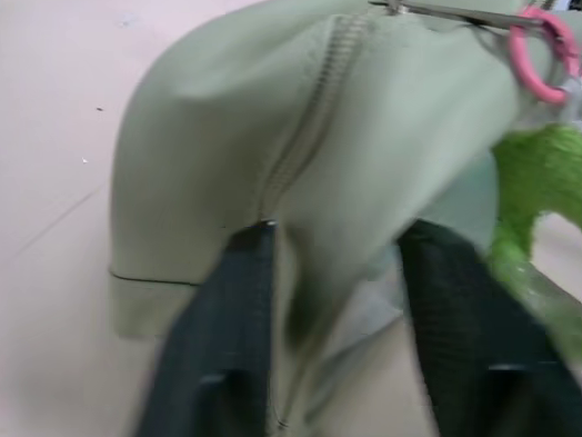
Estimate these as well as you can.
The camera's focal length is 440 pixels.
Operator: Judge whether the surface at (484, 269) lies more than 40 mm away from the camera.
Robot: Yes.
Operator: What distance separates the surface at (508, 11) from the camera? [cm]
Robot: 11 cm, roughly.
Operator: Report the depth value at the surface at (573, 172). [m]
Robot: 0.11 m or so.
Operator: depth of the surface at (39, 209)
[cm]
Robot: The surface at (39, 209) sits about 25 cm away.
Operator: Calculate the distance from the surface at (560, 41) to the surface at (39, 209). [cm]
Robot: The distance is about 26 cm.
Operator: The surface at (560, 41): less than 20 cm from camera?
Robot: Yes.
